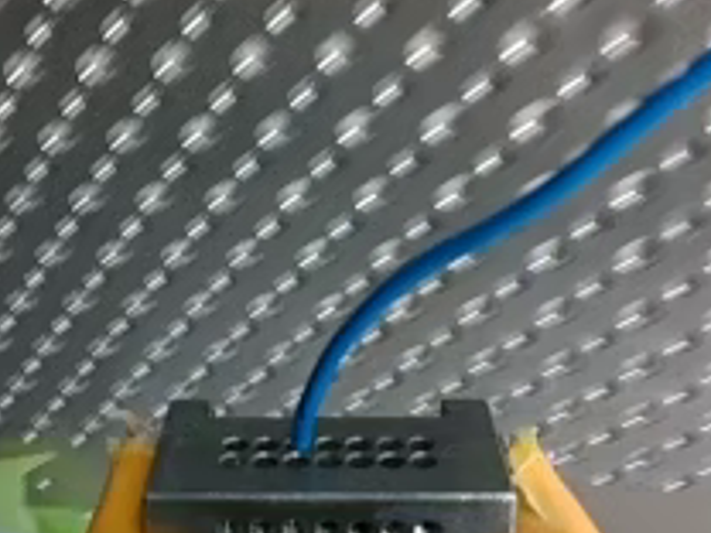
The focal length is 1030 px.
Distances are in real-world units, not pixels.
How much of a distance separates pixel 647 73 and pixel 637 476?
5.45 inches

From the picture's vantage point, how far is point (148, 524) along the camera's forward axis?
112 mm

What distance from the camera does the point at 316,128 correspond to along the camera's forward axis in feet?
0.807

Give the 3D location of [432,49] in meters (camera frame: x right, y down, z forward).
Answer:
(0.016, -0.046, 0.223)

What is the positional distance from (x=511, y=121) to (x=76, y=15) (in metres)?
0.102

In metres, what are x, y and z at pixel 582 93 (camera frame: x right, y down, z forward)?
(0.048, -0.036, 0.224)

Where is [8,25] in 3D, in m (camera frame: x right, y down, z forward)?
(-0.082, -0.057, 0.245)

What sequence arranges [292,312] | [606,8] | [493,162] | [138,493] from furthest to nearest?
[292,312]
[493,162]
[606,8]
[138,493]

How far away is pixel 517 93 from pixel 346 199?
0.173ft

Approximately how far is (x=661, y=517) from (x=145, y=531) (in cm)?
24.3

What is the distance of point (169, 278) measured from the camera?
0.295 m

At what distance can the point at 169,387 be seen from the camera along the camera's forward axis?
331 millimetres

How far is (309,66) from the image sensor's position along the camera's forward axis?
23.4cm

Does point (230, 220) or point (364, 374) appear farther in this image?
point (364, 374)

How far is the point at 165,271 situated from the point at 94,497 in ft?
0.464

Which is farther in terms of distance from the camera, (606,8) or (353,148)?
(353,148)

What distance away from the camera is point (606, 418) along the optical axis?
0.963ft

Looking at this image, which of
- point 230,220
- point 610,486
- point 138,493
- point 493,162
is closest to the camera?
point 138,493

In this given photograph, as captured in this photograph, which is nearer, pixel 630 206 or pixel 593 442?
pixel 630 206

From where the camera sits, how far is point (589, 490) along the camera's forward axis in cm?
31.7

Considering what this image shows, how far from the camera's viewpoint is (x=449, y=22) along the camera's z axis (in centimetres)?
21.9

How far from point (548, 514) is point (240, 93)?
15.1cm

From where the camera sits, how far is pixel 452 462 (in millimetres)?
116
